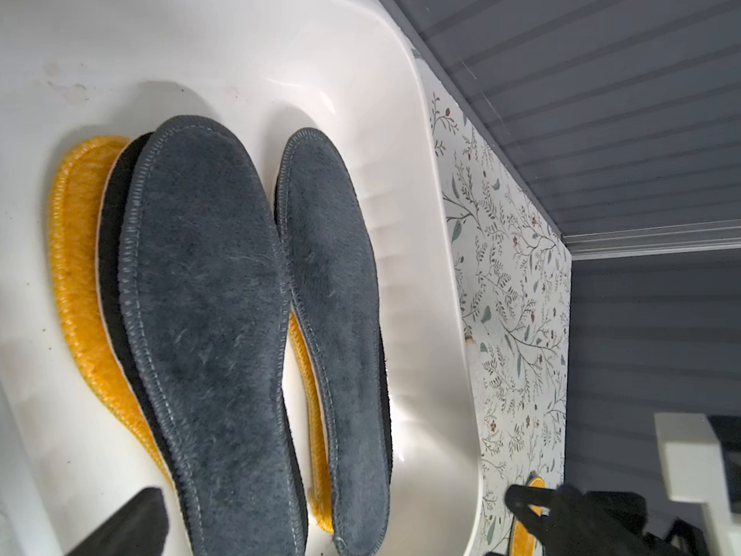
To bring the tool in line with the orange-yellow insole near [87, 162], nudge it left.
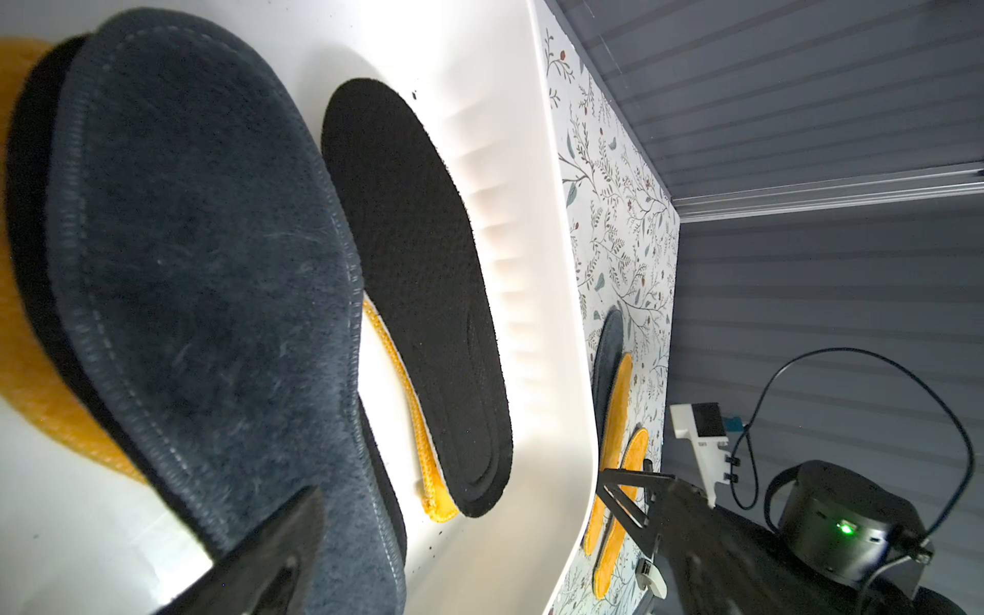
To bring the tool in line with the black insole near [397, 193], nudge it left.
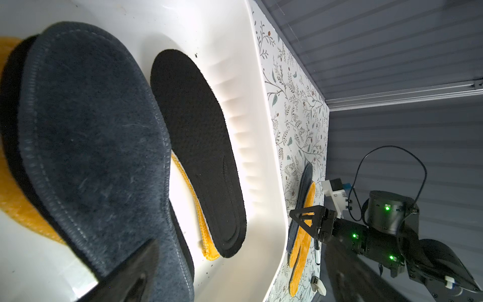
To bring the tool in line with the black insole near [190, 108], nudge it left.
